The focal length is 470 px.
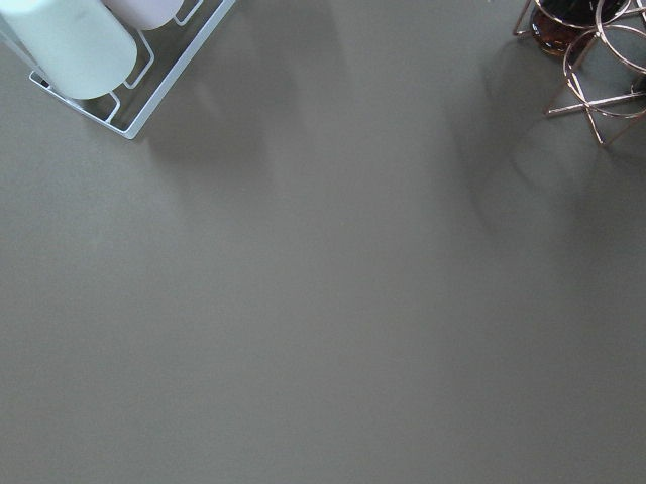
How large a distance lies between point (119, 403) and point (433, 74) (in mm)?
422

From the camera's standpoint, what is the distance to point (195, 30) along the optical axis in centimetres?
49.3

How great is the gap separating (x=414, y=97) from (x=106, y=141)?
30.9cm

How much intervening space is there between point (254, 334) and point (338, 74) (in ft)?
0.878

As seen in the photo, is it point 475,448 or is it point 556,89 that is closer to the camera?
point 475,448

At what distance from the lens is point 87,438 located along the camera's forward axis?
398 millimetres

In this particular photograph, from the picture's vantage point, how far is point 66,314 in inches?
16.81

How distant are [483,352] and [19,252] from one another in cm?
43.5

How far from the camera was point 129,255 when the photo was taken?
43.8 centimetres

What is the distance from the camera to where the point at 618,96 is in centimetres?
44.5

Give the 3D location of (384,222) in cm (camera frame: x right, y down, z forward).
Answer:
(5.5, -2.1, 42.9)

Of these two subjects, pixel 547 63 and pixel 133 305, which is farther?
pixel 547 63

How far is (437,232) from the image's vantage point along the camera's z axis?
423 millimetres

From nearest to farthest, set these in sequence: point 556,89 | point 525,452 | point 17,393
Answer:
point 525,452, point 17,393, point 556,89

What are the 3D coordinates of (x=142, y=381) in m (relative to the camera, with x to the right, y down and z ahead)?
(-0.157, 0.119, 0.407)

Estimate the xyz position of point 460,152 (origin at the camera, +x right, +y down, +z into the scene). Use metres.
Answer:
(0.129, -0.086, 0.441)

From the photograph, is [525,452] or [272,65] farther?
[272,65]

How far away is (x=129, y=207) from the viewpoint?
0.450 meters

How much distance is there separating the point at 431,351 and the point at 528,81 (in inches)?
10.91

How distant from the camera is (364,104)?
460 millimetres

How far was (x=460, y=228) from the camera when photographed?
1.387ft

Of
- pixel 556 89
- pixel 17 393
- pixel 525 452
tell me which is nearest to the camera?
pixel 525 452

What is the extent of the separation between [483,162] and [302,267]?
0.195 m
